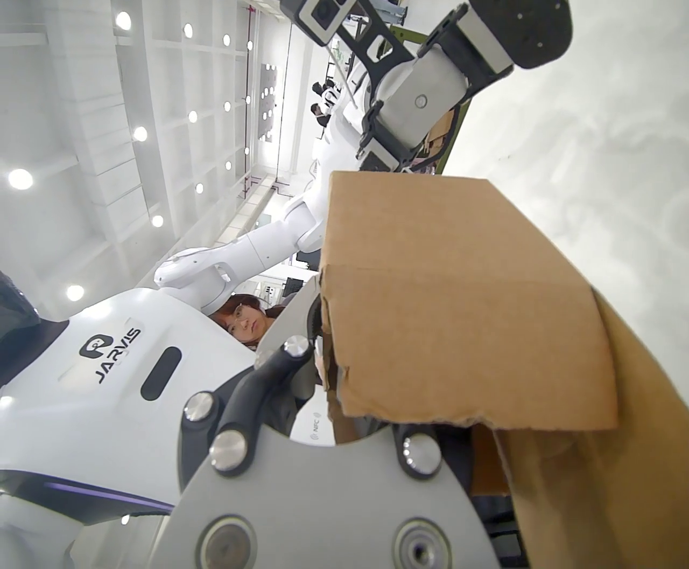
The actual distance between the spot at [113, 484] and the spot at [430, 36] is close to 48.3 centimeters.
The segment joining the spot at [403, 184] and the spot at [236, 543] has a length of 13.0 centimeters.
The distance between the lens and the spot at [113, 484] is 24.5 centimeters.
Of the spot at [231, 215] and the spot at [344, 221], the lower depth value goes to the spot at [344, 221].
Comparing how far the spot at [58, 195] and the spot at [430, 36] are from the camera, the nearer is the spot at [430, 36].
